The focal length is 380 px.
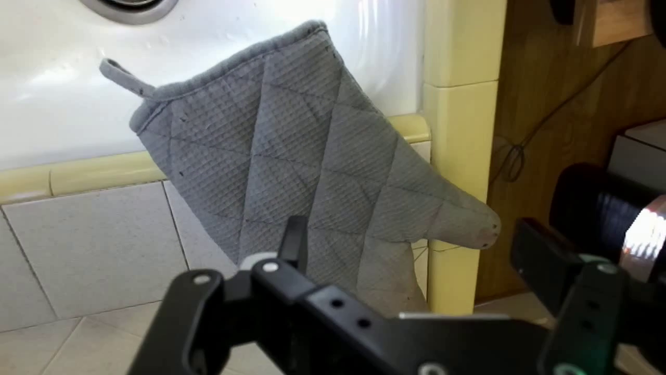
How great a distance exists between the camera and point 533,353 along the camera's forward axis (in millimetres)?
84

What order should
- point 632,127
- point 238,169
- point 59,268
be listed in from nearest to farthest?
1. point 238,169
2. point 59,268
3. point 632,127

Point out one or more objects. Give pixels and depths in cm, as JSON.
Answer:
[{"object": "mitt", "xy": [291, 146], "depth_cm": 25.5}]

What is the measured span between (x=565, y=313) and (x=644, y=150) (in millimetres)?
1651

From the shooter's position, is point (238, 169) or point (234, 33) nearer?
point (238, 169)

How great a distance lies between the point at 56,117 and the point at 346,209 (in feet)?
0.953

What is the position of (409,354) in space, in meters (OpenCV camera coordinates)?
(0.014, 0.032, 0.073)

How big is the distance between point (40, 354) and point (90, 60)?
28.0 centimetres

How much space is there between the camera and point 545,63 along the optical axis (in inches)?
50.09

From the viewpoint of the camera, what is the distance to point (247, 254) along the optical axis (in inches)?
11.01

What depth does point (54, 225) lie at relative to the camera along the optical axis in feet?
0.916

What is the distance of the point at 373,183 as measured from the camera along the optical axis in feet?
0.916

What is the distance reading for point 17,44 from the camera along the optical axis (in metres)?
0.371

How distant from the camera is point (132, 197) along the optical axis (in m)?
0.283

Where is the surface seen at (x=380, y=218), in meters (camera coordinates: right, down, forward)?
(0.034, 0.022, 0.292)

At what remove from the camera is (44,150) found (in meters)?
0.283

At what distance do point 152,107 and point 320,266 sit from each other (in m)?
0.161

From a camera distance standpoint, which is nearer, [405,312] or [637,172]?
[405,312]
